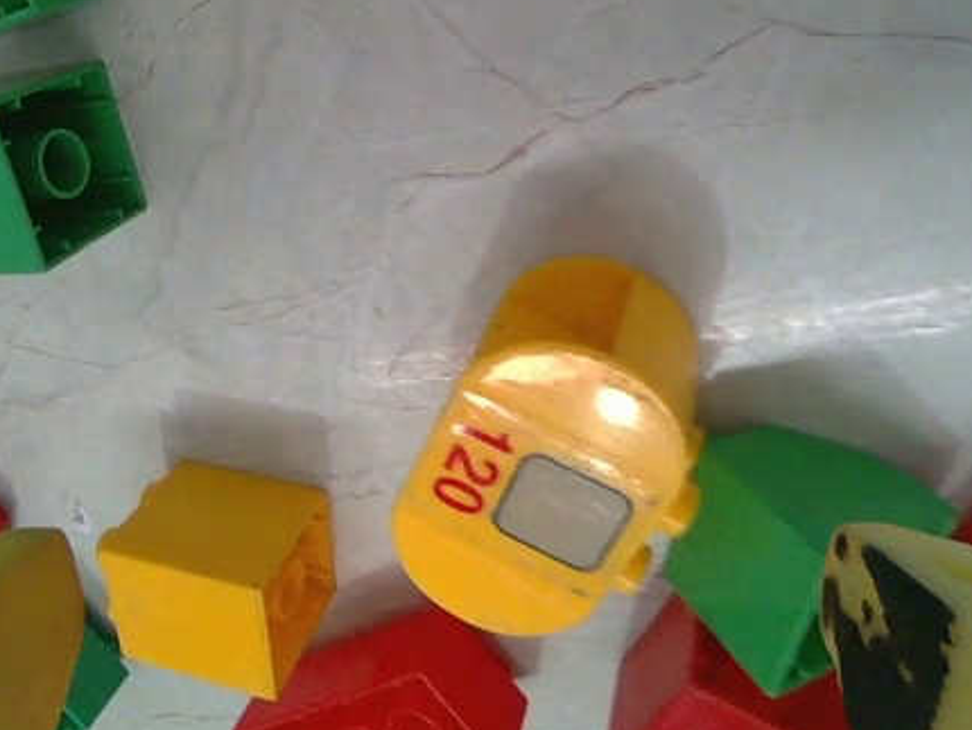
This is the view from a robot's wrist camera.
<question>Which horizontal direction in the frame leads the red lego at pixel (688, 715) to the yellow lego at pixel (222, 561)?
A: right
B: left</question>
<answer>B</answer>
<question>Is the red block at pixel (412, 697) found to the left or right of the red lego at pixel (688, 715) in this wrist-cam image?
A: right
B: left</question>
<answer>B</answer>
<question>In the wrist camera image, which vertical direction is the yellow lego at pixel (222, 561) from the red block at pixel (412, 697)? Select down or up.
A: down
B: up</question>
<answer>B</answer>
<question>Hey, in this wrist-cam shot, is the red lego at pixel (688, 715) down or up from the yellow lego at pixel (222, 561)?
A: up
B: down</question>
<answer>B</answer>
